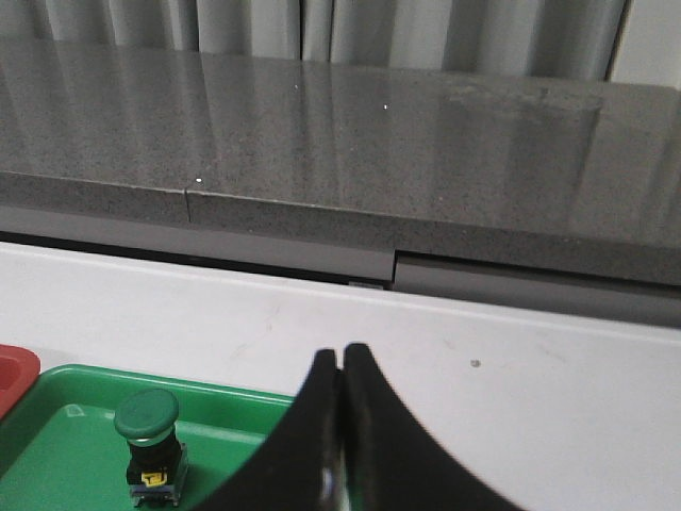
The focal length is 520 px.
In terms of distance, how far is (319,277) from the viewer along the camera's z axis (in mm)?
594

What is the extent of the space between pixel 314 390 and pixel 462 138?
65.3 cm

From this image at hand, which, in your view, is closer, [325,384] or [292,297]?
[325,384]

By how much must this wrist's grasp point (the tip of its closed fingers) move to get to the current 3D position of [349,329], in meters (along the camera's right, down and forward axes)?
(0.009, 0.053, 0.400)

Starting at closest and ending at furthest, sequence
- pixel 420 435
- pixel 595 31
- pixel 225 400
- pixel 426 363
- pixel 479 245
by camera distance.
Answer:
1. pixel 420 435
2. pixel 225 400
3. pixel 426 363
4. pixel 479 245
5. pixel 595 31

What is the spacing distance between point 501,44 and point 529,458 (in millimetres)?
749

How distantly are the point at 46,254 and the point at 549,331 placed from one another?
554mm

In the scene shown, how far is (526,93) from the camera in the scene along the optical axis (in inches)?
34.84

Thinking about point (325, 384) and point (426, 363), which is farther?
point (426, 363)

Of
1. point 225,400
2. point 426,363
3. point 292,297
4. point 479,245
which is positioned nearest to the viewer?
point 225,400

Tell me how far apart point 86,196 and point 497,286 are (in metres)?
0.45

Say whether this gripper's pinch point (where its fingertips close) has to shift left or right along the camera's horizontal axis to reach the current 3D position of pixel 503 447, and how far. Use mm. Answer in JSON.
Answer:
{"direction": "right", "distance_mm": 126}

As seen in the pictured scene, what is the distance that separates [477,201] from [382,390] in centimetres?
48.1

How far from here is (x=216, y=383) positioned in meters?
0.45

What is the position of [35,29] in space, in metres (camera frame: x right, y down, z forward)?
(-0.616, -0.437, 1.080)

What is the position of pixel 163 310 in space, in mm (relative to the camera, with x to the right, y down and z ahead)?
(-176, 68, 532)

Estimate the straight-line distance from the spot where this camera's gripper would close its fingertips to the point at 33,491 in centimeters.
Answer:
35.3

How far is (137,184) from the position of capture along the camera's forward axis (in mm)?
553

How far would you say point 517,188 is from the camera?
57.8 centimetres

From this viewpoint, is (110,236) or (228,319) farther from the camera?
(110,236)

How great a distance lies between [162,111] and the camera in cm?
74.2

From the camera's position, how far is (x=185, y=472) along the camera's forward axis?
0.37 metres

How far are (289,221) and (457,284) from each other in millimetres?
191

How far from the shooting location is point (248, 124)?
715mm

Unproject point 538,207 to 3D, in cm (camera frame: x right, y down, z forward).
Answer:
(20.8, -3.7, 54.3)

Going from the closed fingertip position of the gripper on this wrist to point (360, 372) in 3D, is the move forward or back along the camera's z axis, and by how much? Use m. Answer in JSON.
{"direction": "back", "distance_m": 0.018}

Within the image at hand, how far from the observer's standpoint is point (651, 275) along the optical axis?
501 millimetres
